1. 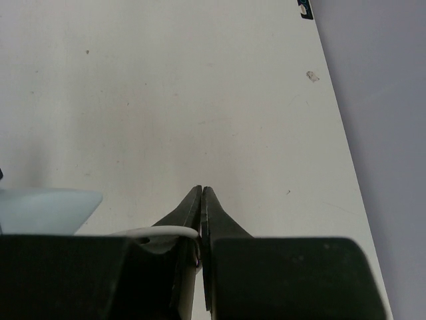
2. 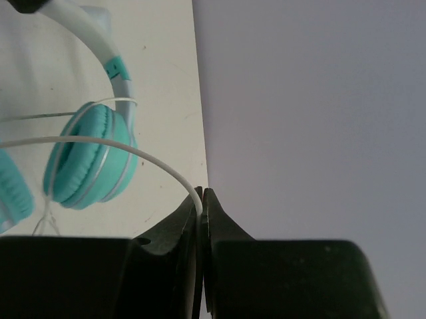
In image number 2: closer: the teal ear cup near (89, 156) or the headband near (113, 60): teal ear cup
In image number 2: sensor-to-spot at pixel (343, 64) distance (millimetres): 474
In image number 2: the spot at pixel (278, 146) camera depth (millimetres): 585
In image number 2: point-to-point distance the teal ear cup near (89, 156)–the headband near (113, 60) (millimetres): 101
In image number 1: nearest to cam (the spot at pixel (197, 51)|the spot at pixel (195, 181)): spot at pixel (195, 181)
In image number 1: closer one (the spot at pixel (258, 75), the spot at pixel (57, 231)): spot at pixel (57, 231)
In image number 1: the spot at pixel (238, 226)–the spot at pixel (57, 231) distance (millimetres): 96
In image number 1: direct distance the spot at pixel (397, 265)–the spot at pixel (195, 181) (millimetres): 396
